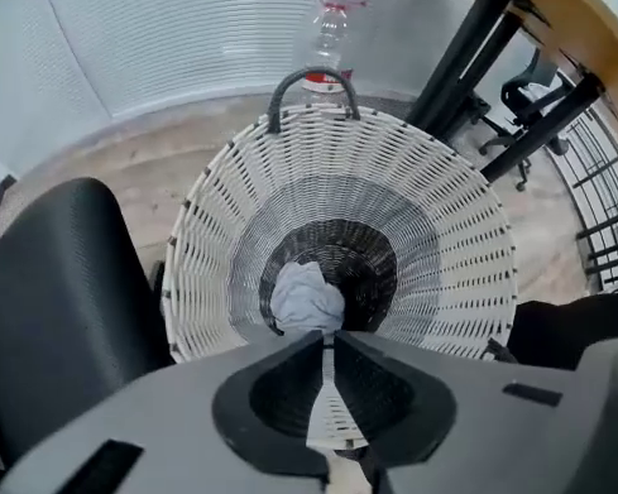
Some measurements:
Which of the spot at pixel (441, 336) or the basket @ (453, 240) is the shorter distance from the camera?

spot at pixel (441, 336)

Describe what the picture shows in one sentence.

A gripper is held above a round woven basket with a crumpled pale cloth at the bottom, in a room with office furniture.

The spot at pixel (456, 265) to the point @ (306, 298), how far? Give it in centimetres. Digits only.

32.5

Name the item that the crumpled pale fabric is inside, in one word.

Basket

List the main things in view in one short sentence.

A woven basket, a pale cloth, a clear plastic bottle, a black chair and part of a wooden table are in view.

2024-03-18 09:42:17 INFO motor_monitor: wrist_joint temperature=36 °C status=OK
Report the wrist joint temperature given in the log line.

36 °C

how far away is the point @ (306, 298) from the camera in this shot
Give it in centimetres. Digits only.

44.4

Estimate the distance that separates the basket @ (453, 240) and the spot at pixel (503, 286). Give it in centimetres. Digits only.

13.9

